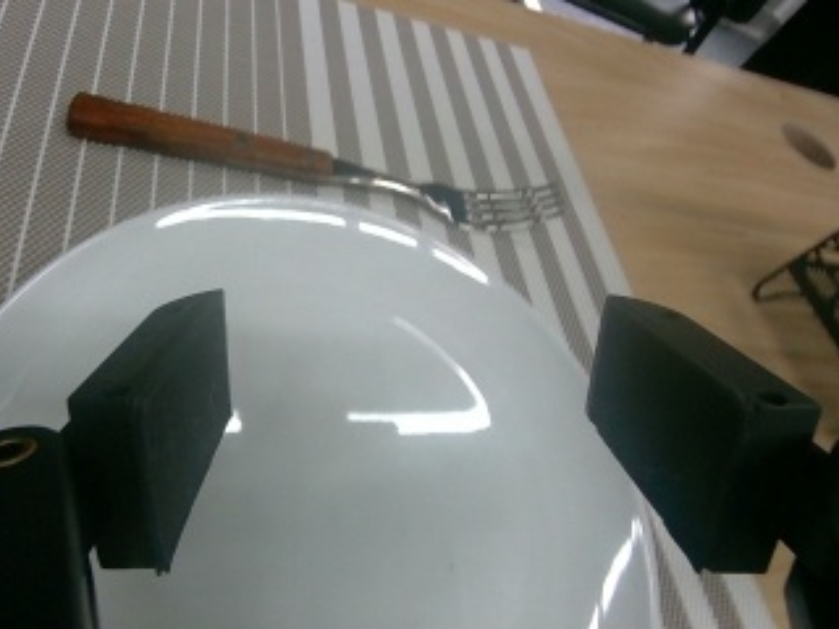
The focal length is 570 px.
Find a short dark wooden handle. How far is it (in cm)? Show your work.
Location: (116, 124)
Opposite edges: (68, 112), (328, 173)
Size in pixels = sqrt((328 - 68)**2 + (173 - 112)**2) = 267 px
Physical size ~ 9.7 cm
Depth = focal length * physical size / size in pixels = 570 * 9.7 / 267 = 20.7 cm
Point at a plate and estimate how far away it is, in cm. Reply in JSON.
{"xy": [418, 499], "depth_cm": 17.5}
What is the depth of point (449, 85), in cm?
30.6
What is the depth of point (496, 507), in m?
0.181
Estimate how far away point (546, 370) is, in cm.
20.4
